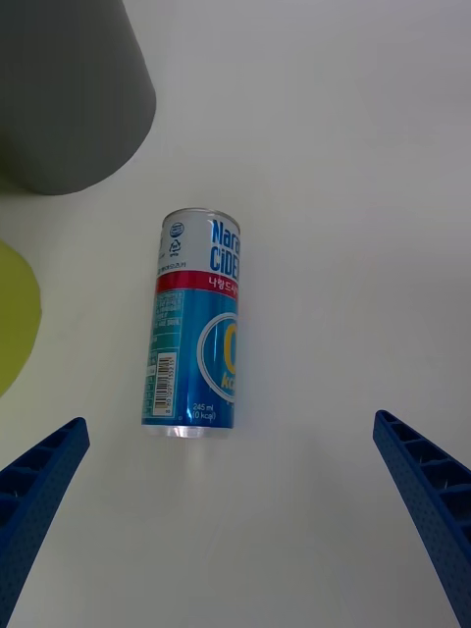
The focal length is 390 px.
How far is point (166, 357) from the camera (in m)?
0.210
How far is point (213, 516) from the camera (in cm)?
22.7
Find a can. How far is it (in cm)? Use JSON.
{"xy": [195, 320], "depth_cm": 21.4}
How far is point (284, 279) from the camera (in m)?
0.261
